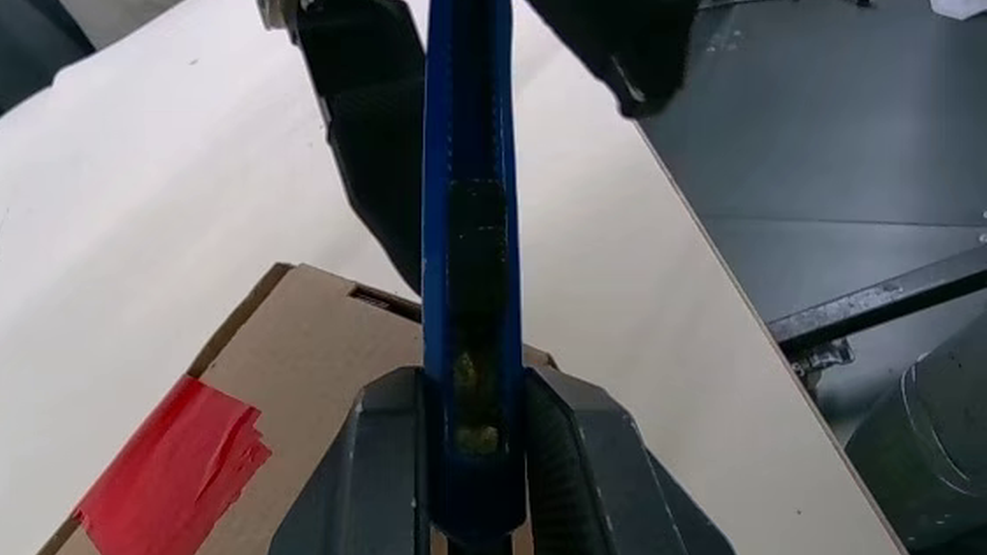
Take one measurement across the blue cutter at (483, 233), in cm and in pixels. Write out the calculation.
Actual span ≈ 1.4 cm
Edges: (422, 235), (517, 232)
Apparent span = √((517 − 422)² + (235 − 232)²) = 95 px
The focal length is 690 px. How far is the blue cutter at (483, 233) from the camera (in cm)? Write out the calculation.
Depth = focal length × actual span / apparent span = 690 × 1.4 / 95 = 10.2 cm
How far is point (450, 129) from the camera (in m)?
0.108
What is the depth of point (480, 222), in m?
0.103
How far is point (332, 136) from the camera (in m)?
0.154
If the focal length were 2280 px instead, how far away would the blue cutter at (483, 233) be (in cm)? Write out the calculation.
Depth = focal length × actual span / apparent span = 2280 × 1.4 / 95 = 33.6 cm
